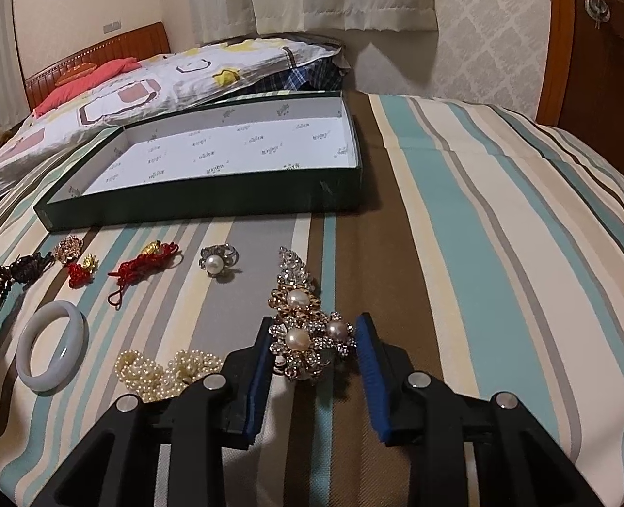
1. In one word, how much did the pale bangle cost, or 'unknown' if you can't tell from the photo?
Unknown
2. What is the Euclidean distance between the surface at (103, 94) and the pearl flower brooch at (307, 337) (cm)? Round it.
108 cm.
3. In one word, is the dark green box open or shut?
Open
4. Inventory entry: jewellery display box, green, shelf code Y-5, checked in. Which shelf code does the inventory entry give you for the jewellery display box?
Shelf code Y-5
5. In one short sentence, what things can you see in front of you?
I see a pearl brooch, a pearl ring, a pale bangle, strung pearls, red cord pieces, a dark green box and a bed on striped fabric and behind it.
